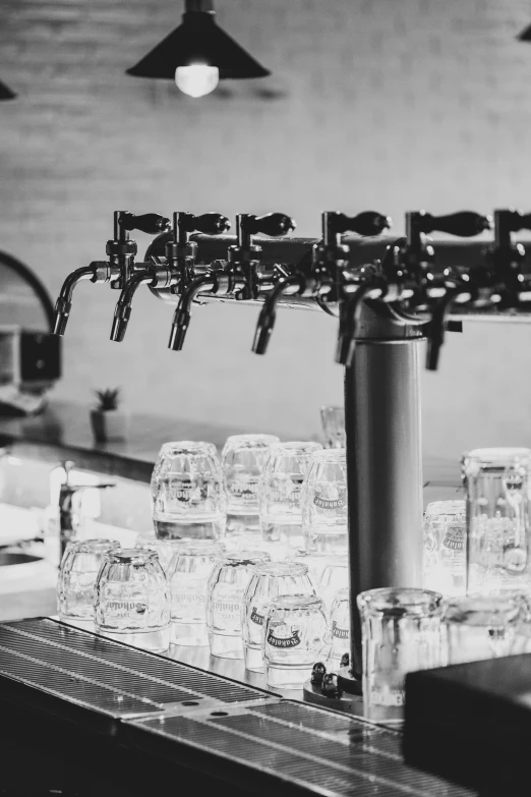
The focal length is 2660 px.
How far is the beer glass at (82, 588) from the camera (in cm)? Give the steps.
Edge pixels: (95, 538), (66, 622)
Physical size ≈ 11.2 cm
Apparent size = √((95 − 66)² + (622 − 538)²) = 89 px
Depth = focal length × physical size ÷ apparent size = 2660 × 11.2 ÷ 89 = 334.7 cm
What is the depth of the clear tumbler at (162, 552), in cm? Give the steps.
Edge pixels: (137, 536), (172, 557)
Physical size ≈ 5.2 cm
Apparent size = √((172 − 137)² + (557 − 536)²) = 41 px
Depth = focal length × physical size ÷ apparent size = 2660 × 5.2 ÷ 41 = 337.4 cm
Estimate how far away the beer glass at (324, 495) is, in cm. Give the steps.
Edge pixels: (323, 449), (325, 554)
Physical size ≈ 13.1 cm
Apparent size = √((325 − 323)² + (554 − 449)²) = 105 px
Depth = focal length × physical size ÷ apparent size = 2660 × 13.1 ÷ 105 = 331.9 cm
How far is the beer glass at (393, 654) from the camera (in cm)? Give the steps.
Edge pixels: (391, 588), (399, 720)
Physical size ≈ 14.5 cm
Apparent size = √((399 − 391)² + (720 − 588)²) = 132 px
Depth = focal length × physical size ÷ apparent size = 2660 × 14.5 ÷ 132 = 292.2 cm
